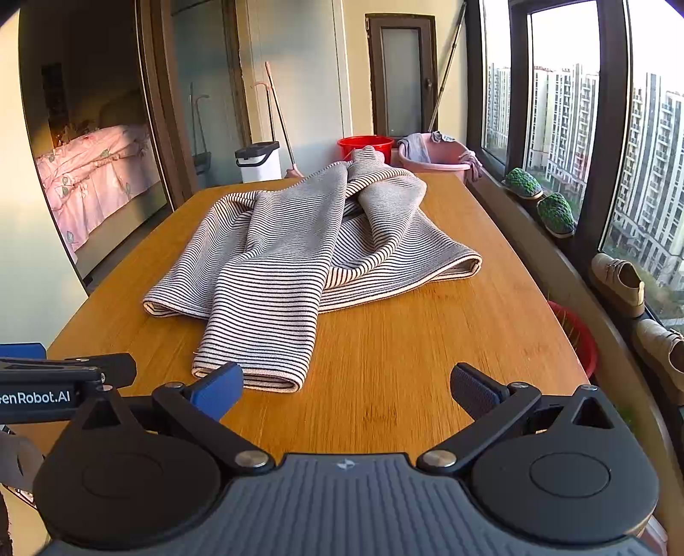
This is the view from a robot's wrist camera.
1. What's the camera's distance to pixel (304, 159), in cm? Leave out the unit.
200.1
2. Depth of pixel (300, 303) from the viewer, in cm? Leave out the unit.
24.4
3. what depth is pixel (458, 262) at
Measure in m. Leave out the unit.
0.278
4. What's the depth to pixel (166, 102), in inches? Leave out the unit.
40.5
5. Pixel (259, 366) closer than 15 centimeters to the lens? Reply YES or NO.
NO
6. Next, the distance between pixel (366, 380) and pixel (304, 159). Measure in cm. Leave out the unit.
204.0
